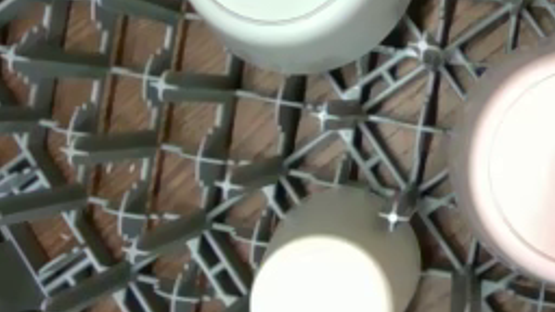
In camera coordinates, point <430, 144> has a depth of 36.9cm.
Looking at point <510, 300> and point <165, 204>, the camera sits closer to point <510, 300>.
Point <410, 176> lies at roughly 37.0cm from the camera.
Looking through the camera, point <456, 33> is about 36.3cm away.
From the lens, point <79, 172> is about 43.7cm away.
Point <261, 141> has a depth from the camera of 40.4cm.
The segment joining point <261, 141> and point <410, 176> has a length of 8.8cm.
